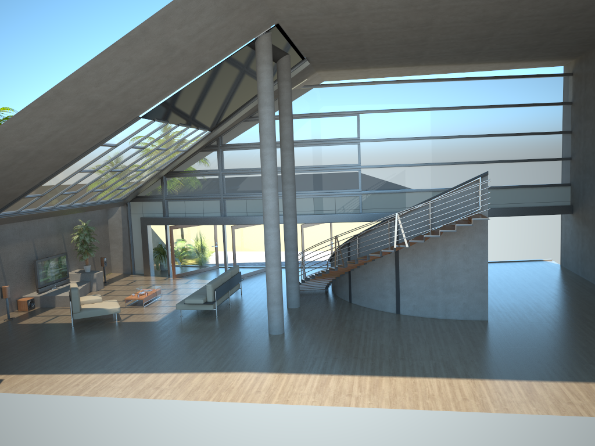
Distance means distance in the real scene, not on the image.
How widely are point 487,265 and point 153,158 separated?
1031 cm

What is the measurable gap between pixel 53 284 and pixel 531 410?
564 inches

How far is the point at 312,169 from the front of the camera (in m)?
17.9

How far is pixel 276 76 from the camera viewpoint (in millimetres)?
15144

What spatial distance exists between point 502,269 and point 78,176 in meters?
14.4

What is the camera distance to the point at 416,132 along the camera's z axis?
17.6 metres

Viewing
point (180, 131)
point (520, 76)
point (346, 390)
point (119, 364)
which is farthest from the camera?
point (520, 76)

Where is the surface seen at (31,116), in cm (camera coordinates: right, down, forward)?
(-475, -190, 918)

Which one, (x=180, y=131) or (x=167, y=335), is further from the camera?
(x=180, y=131)

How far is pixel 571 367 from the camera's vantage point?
31.5 feet

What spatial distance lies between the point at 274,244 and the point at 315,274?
8.17 ft

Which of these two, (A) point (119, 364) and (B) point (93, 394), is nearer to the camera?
(B) point (93, 394)

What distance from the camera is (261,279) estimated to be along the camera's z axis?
18.4 meters

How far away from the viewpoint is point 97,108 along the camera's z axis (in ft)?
34.2

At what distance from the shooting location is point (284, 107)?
13876 mm

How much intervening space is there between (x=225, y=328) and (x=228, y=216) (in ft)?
21.2

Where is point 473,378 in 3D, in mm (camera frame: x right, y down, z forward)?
(3164, 2799, 9245)

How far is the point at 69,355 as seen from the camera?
11337 millimetres

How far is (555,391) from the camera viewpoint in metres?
8.63

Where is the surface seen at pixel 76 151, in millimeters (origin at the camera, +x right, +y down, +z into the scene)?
(-5187, -1674, 12120)

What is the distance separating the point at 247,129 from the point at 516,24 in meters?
9.26

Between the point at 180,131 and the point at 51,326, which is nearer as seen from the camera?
the point at 51,326

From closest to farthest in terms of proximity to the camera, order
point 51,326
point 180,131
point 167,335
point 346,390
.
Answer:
point 346,390 → point 167,335 → point 51,326 → point 180,131
